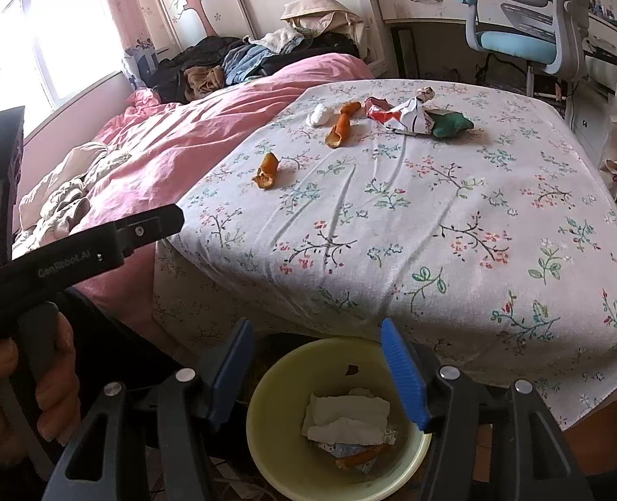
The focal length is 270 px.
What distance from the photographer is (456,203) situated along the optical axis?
180 millimetres

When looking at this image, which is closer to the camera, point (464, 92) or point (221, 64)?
point (464, 92)

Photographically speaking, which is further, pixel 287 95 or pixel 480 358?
pixel 287 95

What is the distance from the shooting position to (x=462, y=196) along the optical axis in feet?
0.603

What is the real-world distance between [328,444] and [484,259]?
40.3 cm

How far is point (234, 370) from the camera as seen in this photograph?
8.5cm

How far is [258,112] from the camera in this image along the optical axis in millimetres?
431

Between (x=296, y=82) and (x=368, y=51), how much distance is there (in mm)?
617

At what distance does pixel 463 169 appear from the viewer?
20.8 centimetres

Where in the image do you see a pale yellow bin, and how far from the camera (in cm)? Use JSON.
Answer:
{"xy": [283, 455], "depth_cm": 27.9}

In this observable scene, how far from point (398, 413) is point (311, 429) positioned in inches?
5.88

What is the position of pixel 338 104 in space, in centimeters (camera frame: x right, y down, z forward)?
(4.9, -25.1, 40.4)

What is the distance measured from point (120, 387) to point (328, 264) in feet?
0.459

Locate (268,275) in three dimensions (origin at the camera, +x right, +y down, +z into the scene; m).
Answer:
(-0.031, 0.019, 0.206)

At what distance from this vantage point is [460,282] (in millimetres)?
134

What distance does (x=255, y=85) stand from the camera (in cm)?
50.6

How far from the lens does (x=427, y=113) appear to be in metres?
0.261

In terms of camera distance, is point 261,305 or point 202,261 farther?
point 261,305
